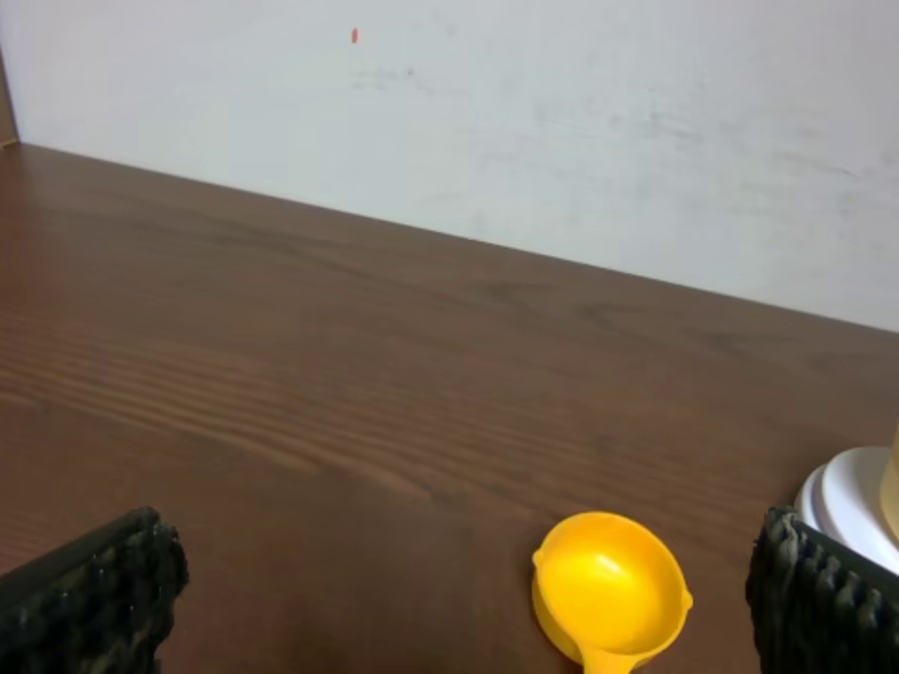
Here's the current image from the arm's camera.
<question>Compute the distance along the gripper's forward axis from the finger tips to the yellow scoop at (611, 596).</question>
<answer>The yellow scoop at (611, 596) lies ahead of the gripper tips, along the gripper axis, by 13.0 cm.</answer>
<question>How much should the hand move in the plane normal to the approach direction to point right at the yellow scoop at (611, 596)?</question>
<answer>To line the gripper up with the yellow scoop at (611, 596) in its own frame, it should move 6.5 cm to the right and 16.0 cm down.</answer>
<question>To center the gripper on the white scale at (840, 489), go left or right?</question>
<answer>To bring the tool in line with the white scale, nudge it right.</answer>
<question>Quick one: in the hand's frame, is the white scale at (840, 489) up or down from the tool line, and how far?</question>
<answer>In the gripper frame, the vertical correction needed to align with the white scale at (840, 489) is 13.7 cm down.</answer>
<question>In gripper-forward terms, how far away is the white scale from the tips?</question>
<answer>The approach depth from the fingertips to the white scale is about 17.7 cm.</answer>
